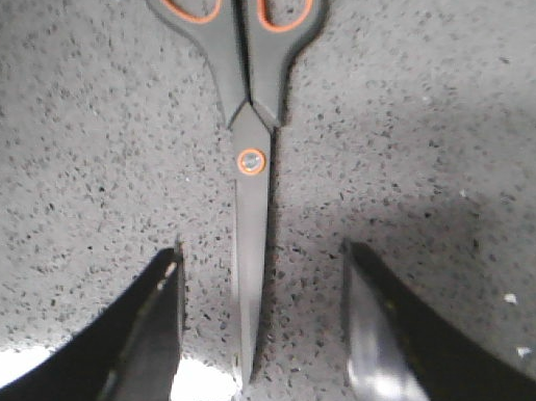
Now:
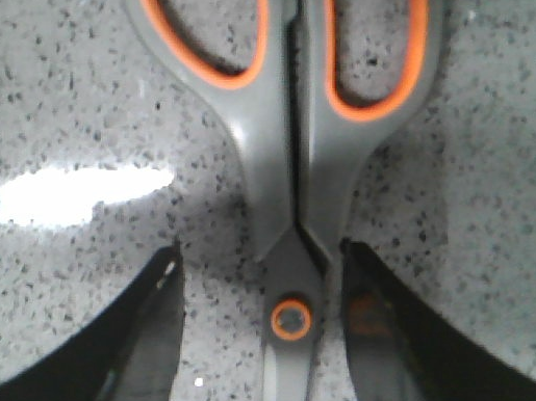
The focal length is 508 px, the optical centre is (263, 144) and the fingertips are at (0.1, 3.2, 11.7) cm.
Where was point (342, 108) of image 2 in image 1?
[271, 27]
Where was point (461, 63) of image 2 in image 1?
[344, 5]
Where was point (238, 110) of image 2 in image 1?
[207, 35]
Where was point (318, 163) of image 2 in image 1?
[259, 59]
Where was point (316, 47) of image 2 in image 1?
out of view
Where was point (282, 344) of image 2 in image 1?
[246, 177]
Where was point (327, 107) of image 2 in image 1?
[260, 26]
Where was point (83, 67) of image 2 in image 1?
[117, 33]
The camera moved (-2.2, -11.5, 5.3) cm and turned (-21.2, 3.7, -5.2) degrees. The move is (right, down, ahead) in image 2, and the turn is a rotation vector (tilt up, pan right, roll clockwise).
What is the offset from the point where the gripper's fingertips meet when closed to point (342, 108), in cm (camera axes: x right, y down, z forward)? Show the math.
Same point in image 1: (271, 27)
Lens distortion: small
Without the rotation = (271, 27) rotated by (21.2, -3.7, 5.2) degrees = (258, -201)
Shift in y = -201 − 108 = -309 px
Pixels from centre = -201 − 144 = -345 px
Depth = (focal length × move down − pixels from centre × move ahead) / shift = (508 × (-11.5) − (-345) × 5.3) / (-309) = (-5842 − (-1828.5)) / (-309) = -4013.5 / (-309) = 13.0 cm
Right of the camera = (x − centre x) × depth / focal length = (342 − 263) × 13.0 / 508 = 2.0 cm
Down from the camera = (y − centre y) × depth / focal length = (108 − 144) × 13.0 / 508 = -0.9 cm
From the fingertips = (right, down, depth) − fingertips = (2.0, -0.9, 13.0) − (0.1, 3.2, 11.7) = (1.9, -4.1, 1.3) cm
Is that point where the fingertips would close? no
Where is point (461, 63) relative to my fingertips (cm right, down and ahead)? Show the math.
Same point in image 1: (344, 5)
Lens distortion: small
Without the rotation = (344, 5) rotated by (21.2, -3.7, 5.2) degrees = (347, -220)
Shift in y = -220 − 63 = -283 px
Pixels from centre = -220 − 144 = -364 px
Depth = (focal length × move down − pixels from centre × move ahead) / shift = (508 × (-11.5) − (-364) × 5.3) / (-283) = (-5842 − (-1929.2)) / (-283) = -3912.8 / (-283) = 13.8 cm
Right of the camera = (x − centre x) × depth / focal length = (461 − 263) × 13.8 / 508 = 5.4 cm
Down from the camera = (y − centre y) × depth / focal length = (63 − 144) × 13.8 / 508 = -2.2 cm
From the fingertips = (right, down, depth) − fingertips = (5.4, -2.2, 13.8) − (0.1, 3.2, 11.7) = (5.3, -5.4, 2.1) cm
Is that point where the fingertips would close? no
